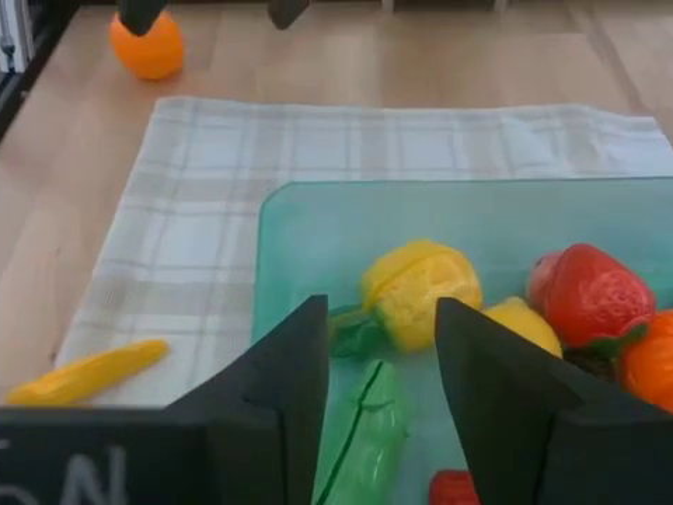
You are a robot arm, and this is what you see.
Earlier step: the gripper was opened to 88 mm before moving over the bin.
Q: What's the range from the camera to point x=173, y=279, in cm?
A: 25.5 cm
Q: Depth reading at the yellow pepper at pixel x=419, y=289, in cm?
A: 20.3 cm
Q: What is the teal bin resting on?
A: The teal bin is resting on a light plaid cloth.
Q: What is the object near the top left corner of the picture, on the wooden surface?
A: A round orange item, like an orange
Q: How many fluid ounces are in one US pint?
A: 16 fluid ounces
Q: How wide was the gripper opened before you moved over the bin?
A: 88 mm
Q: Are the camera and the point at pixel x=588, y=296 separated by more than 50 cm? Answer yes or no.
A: no
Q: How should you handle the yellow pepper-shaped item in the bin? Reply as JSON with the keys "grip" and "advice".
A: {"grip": "gentle", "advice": "Close the fingers slowly around its rounded body and avoid squeezing hard, as it may be hollow and could dent."}
